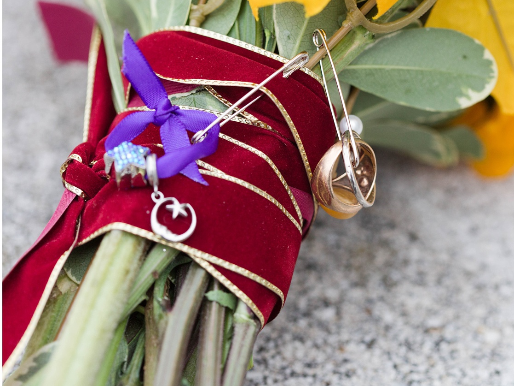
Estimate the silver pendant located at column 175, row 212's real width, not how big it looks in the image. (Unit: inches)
About 0.4 inches across.

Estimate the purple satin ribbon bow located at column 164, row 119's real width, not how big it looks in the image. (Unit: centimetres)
I'd estimate 2.4 centimetres.

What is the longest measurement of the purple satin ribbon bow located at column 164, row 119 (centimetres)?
I'd guess 3.9 centimetres.

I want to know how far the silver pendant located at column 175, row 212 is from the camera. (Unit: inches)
Close to 6.7 inches.

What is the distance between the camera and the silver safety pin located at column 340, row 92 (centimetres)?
I'd estimate 19.1 centimetres.

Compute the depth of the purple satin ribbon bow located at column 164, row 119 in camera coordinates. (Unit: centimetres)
Around 18.0 centimetres.

